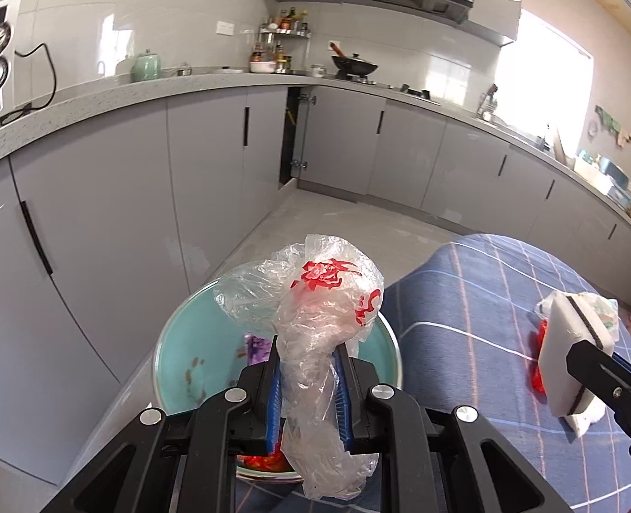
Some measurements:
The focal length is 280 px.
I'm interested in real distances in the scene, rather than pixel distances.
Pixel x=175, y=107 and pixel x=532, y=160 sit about 189.0 centimeters from each other.
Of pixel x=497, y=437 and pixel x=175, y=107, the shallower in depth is pixel x=497, y=437.
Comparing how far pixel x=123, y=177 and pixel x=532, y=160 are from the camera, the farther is pixel x=532, y=160.
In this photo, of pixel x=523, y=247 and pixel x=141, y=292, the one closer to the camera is pixel x=523, y=247.
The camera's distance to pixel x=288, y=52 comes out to 181.1 centimeters.
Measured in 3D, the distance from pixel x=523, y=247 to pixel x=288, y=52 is 221.1 centimeters.
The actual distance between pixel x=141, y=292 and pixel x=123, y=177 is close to 31.5 centimeters.
